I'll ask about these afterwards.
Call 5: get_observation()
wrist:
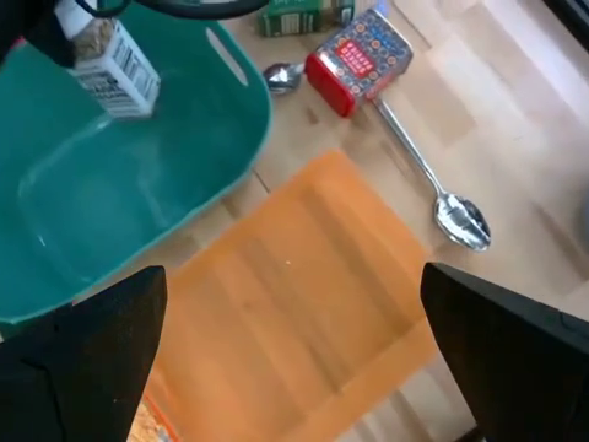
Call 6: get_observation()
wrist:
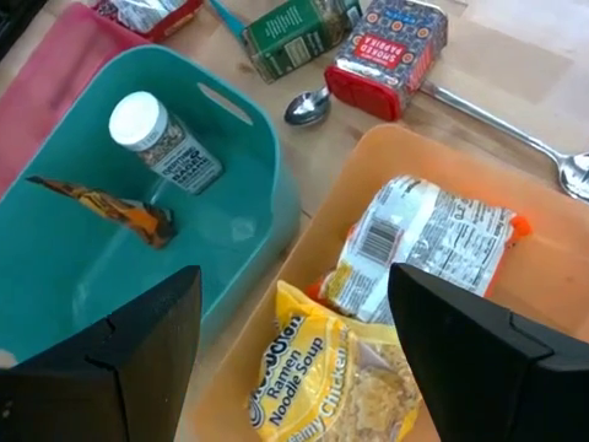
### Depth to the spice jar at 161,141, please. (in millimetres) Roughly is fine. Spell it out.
two hundred ninety-four millimetres

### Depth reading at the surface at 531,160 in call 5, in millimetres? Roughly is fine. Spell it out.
four hundred sixteen millimetres

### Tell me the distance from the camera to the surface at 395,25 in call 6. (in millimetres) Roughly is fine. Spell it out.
three hundred twenty-one millimetres

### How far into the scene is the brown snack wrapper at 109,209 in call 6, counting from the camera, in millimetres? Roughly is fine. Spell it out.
three hundred sixteen millimetres

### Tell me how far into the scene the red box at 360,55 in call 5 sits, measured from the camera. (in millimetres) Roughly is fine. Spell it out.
three hundred eighty-three millimetres

